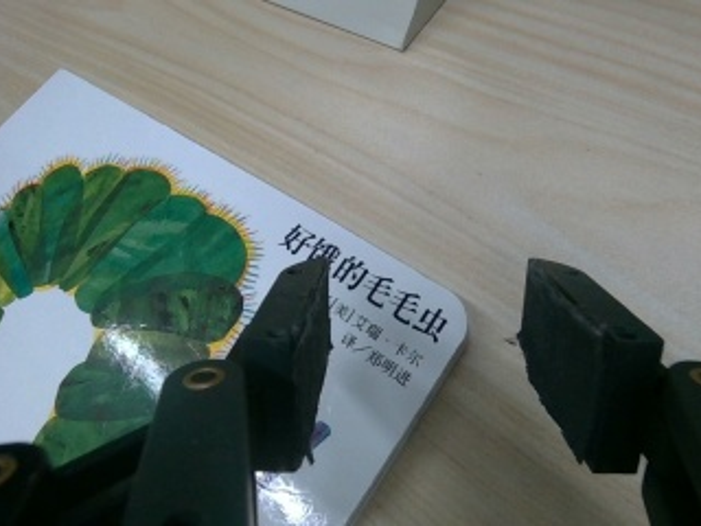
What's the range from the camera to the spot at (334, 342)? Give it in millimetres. Around 123 mm
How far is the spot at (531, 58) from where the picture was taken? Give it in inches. Around 6.1 in
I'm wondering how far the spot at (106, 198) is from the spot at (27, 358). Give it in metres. Around 0.051 m
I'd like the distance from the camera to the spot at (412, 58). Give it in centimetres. Around 16.8 cm
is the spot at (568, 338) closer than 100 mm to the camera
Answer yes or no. Yes
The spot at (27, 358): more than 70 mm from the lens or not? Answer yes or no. Yes
